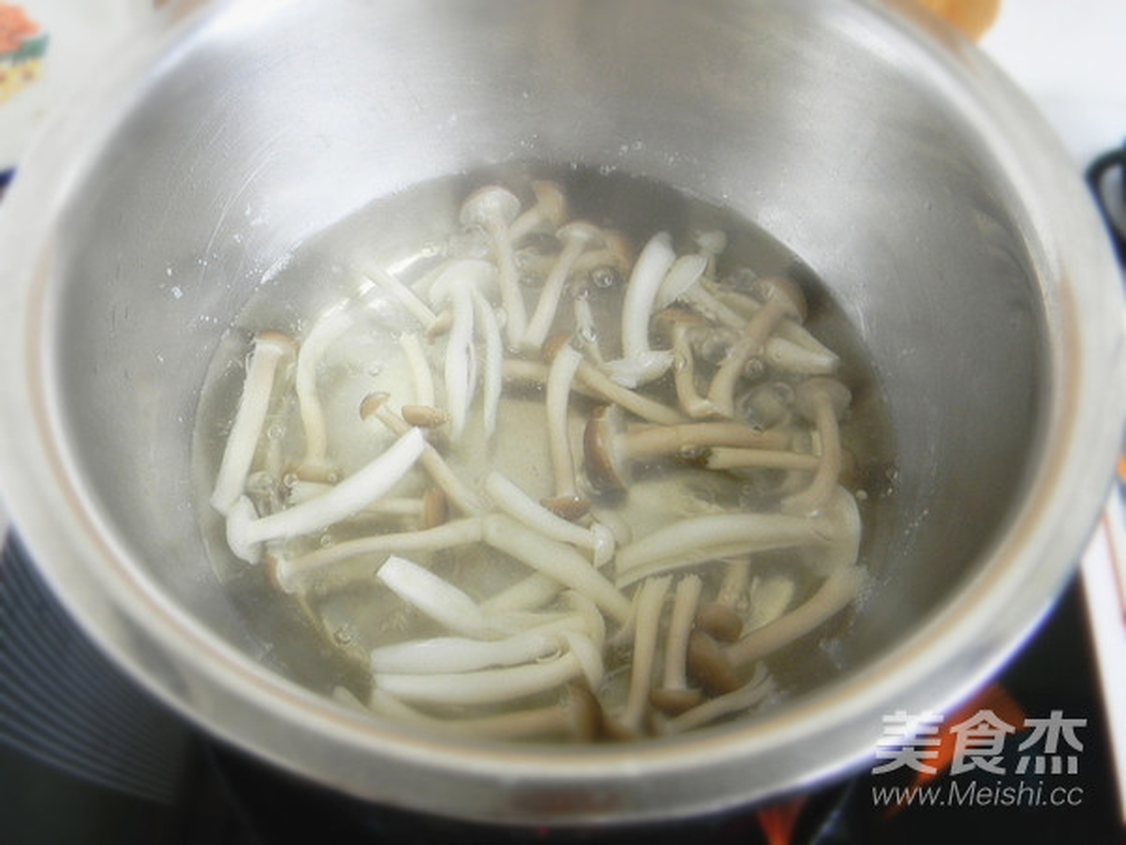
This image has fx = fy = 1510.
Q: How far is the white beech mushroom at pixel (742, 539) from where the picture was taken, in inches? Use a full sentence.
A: Measured from the camera, the white beech mushroom at pixel (742, 539) is 15.1 in away.
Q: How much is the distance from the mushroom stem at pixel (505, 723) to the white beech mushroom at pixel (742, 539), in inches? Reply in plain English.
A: Straight-line distance, the mushroom stem at pixel (505, 723) to the white beech mushroom at pixel (742, 539): 3.2 in.
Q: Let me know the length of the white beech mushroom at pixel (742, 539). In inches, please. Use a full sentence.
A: In real life, the white beech mushroom at pixel (742, 539) is about 2.4 in long.
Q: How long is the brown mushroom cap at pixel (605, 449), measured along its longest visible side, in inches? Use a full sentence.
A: Measured end to end, the brown mushroom cap at pixel (605, 449) is approximately 0.9 in.
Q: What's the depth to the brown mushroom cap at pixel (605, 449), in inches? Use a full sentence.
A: The picture puts the brown mushroom cap at pixel (605, 449) at a depth of 15.4 in.
